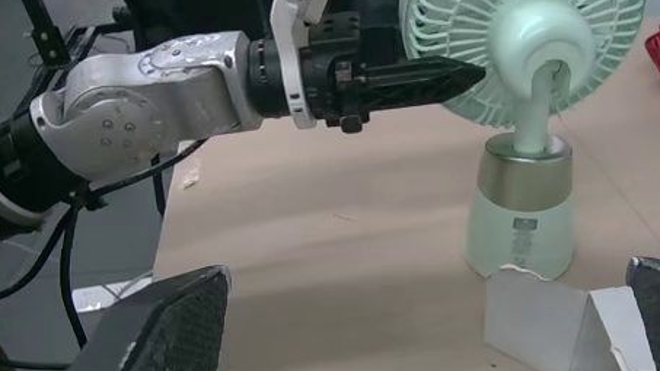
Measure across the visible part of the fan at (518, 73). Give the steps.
Real size ≈ 11.8 cm
Edges: (403, 39), (588, 94)
Size in pixels = sqrt((588 - 403)^2 + (94 - 39)^2) = 193 px
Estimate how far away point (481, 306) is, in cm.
39.2
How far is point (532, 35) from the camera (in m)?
0.299
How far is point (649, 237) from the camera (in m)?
0.433
